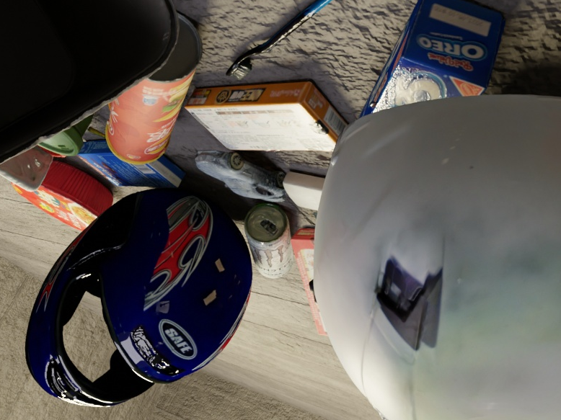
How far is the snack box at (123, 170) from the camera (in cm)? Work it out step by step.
Edges: (77, 154), (181, 182)
Physical size across the line of sight ≈ 14.8 cm
Size in pixels = √((181 - 77)² + (182 - 154)²) = 108 px
Focal length ≈ 660 px
Depth = focal length × physical size / size in pixels = 660 × 14.8 / 108 = 90.4 cm
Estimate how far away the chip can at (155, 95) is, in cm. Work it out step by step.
Edges: (180, 14), (124, 162)
Physical size across the line of sight ≈ 15.3 cm
Size in pixels = √((180 - 124)² + (162 - 14)²) = 158 px
Depth = focal length × physical size / size in pixels = 660 × 15.3 / 158 = 63.9 cm
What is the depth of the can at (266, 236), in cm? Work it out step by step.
Edges: (265, 202), (272, 278)
Physical size across the line of sight ≈ 10.3 cm
Size in pixels = √((272 - 265)² + (278 - 202)²) = 76 px
Depth = focal length × physical size / size in pixels = 660 × 10.3 / 76 = 89.4 cm
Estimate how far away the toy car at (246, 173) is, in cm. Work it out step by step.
Edges: (198, 151), (284, 201)
Physical size across the line of sight ≈ 11.0 cm
Size in pixels = √((284 - 198)² + (201 - 151)²) = 99 px
Depth = focal length × physical size / size in pixels = 660 × 11.0 / 99 = 73.3 cm
